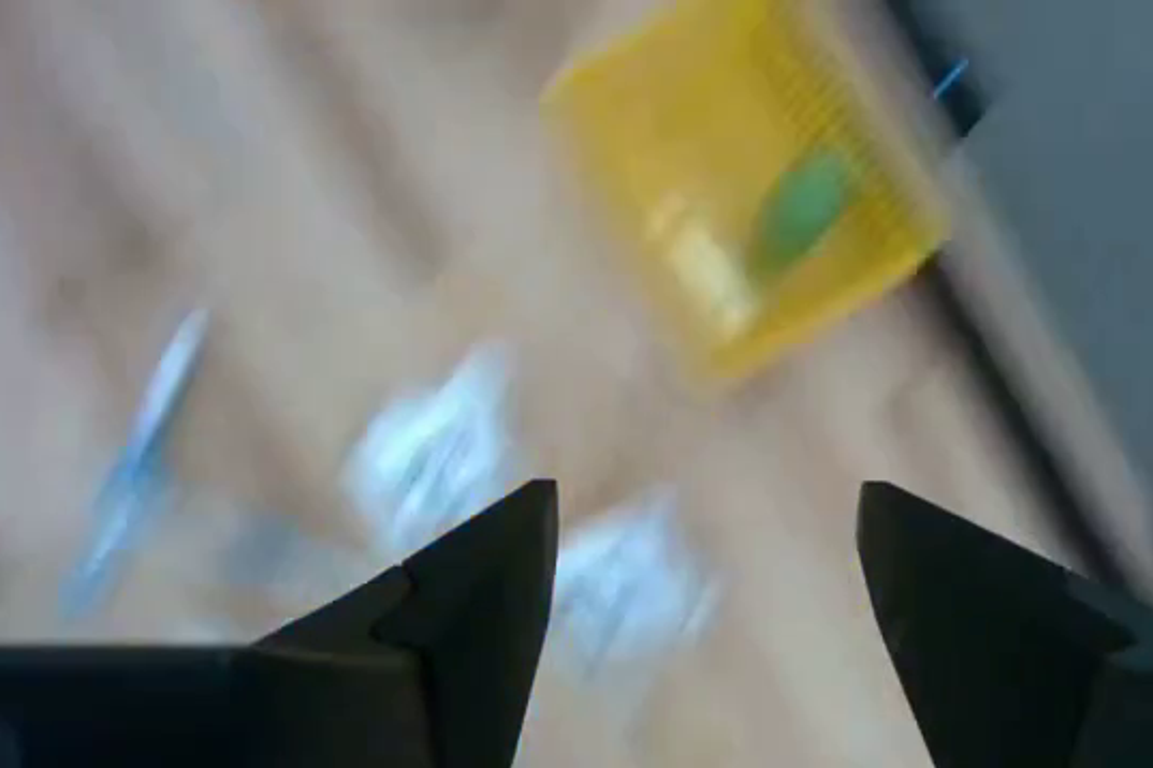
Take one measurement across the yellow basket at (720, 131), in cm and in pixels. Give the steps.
Actual span ≈ 12.4 cm
Edges: (632, 237), (858, 100)
Span in pixels = √((858 - 632)² + (237 - 100)²) = 264 px
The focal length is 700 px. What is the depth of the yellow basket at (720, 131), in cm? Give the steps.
Depth = focal length · actual span / span in pixels = 700 · 12.4 / 264 = 32.9 cm
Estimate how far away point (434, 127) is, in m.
0.363
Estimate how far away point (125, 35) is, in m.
0.366
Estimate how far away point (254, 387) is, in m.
0.367
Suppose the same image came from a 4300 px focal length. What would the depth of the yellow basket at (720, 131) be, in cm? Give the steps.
Depth = focal length · actual span / span in pixels = 4300 · 12.4 / 264 = 202.0 cm
